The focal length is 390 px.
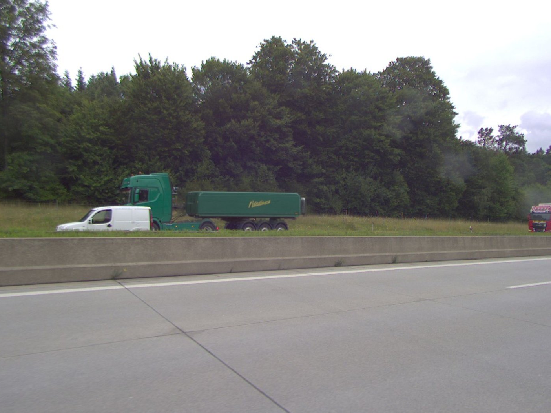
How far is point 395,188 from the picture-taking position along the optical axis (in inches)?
2439

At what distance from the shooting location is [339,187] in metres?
58.7

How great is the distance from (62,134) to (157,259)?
38.1 metres

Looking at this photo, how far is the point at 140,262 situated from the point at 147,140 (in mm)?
37445

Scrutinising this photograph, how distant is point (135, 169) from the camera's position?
44071mm

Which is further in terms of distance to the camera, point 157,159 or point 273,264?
point 157,159

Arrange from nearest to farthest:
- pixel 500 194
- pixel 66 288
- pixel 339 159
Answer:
pixel 66 288 → pixel 339 159 → pixel 500 194

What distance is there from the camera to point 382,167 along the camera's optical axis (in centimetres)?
6088

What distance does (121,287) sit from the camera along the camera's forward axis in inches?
298

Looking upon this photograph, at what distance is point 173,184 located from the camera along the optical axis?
2289 centimetres

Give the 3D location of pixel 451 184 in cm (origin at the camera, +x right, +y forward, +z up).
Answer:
(2929, 6630, 346)

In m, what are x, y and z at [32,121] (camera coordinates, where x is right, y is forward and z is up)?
(-29.42, 45.56, 9.85)

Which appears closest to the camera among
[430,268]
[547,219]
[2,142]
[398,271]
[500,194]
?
[398,271]

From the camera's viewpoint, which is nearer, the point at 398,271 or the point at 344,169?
the point at 398,271

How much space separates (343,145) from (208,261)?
5202 centimetres

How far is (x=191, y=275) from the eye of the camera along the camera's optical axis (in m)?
9.39

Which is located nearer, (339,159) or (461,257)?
(461,257)

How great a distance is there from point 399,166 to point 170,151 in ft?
124

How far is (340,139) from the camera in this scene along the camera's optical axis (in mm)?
59533

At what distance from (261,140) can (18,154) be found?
27461mm

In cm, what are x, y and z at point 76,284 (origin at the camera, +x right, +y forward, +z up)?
(-415, 781, -157)

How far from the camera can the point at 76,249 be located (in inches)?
347

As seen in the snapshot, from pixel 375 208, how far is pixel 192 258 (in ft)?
176
